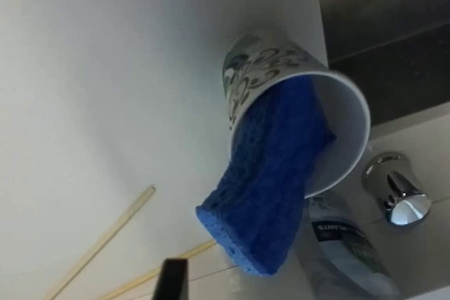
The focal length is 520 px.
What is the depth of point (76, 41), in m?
0.361
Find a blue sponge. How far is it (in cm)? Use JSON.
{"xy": [250, 211], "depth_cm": 28.3}
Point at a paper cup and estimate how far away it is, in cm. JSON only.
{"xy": [267, 60], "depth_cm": 31.6}
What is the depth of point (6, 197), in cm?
43.1
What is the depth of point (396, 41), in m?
0.599
